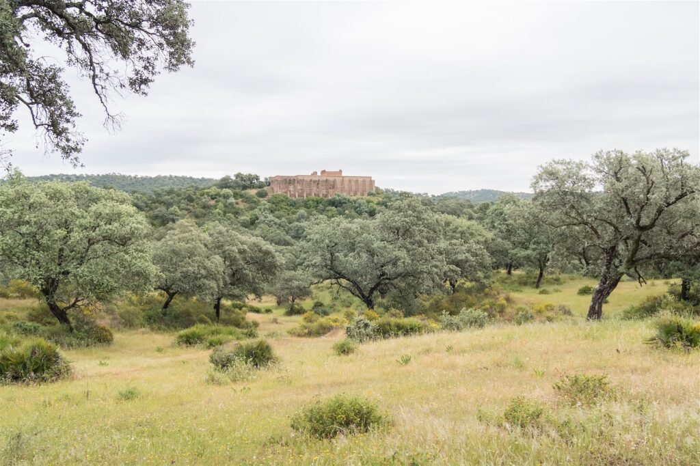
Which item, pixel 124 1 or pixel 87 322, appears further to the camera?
pixel 87 322

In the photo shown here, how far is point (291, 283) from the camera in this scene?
133 feet

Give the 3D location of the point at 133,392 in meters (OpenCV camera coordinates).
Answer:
(-4.67, 3.44, 9.04)

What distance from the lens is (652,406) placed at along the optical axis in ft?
16.3

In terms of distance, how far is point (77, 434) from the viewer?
569 centimetres

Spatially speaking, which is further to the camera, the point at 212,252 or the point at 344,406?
the point at 212,252

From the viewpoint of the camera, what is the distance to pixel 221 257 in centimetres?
3272

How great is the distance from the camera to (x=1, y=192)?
2106 cm

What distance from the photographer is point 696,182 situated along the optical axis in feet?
49.4

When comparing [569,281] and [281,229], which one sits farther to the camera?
[281,229]

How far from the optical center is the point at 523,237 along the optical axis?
1774 inches

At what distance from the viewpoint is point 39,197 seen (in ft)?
68.8

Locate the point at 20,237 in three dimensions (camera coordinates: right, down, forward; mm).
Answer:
(-16082, 217, 20469)

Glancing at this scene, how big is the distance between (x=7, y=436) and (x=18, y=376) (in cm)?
742

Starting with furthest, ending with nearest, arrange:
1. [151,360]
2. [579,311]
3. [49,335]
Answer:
[579,311] > [49,335] > [151,360]

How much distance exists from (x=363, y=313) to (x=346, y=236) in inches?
265

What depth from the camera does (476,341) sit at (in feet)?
39.9

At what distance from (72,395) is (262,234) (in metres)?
56.2

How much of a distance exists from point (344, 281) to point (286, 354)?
25295mm

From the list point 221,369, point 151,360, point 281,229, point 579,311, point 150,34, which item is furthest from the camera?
point 281,229

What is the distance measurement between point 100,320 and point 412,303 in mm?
21258

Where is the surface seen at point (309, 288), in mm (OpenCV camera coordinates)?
(-4302, 5821, 44312)

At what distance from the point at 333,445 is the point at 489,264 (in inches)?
1506
